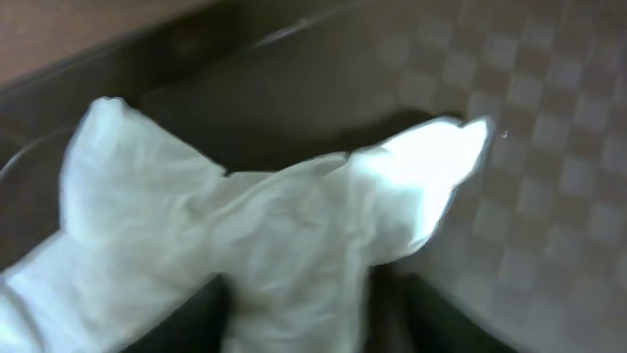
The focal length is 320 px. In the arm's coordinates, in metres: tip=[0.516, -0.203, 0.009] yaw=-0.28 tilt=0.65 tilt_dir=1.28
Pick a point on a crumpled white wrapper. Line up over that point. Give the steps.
Crumpled white wrapper: at (256, 226)
Spot straight below the gripper: (312, 288)
Offset right in the image ≈ -0.018 m
Offset up in the image ≈ 0.019 m
Image right, in the arm's axes = (cos(yaw), sin(yaw)) = (cos(-0.28), sin(-0.28)) = (0.961, -0.276)
Image up, in the arm's axes = (-sin(yaw), cos(yaw)) = (0.276, 0.961)
Move = offset right · image right + offset up · image up = -0.018 · (0.961, -0.276) + 0.019 · (0.276, 0.961) = (-0.012, 0.023) m
Target = tip + move = (0.516, -0.203) + (-0.012, 0.023) = (0.504, -0.180) m
Length of the move = √((-0.012)² + 0.023²) = 0.026 m
Already lined up (within 0.02 m)? 0.026 ≥ 0.02, so no
